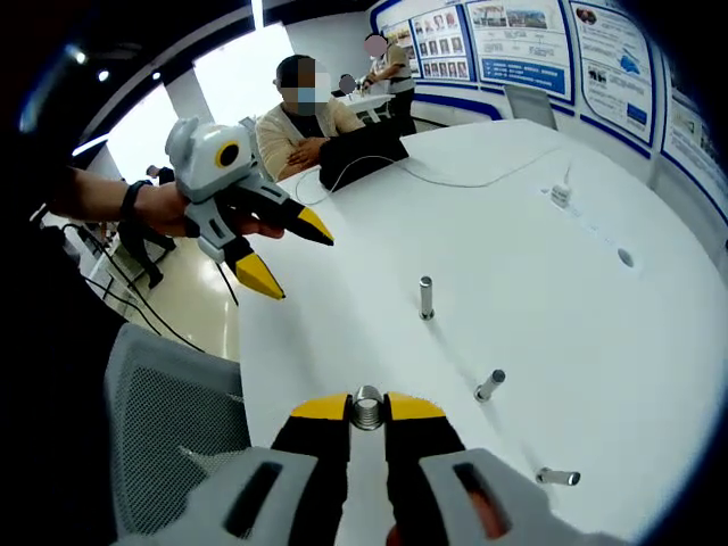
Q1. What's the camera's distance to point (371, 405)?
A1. 10.7 cm.

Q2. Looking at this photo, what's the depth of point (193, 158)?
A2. 14.2 cm.

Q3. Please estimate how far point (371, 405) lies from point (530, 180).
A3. 52.3 cm.

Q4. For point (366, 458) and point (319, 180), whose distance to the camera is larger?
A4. Point (319, 180).

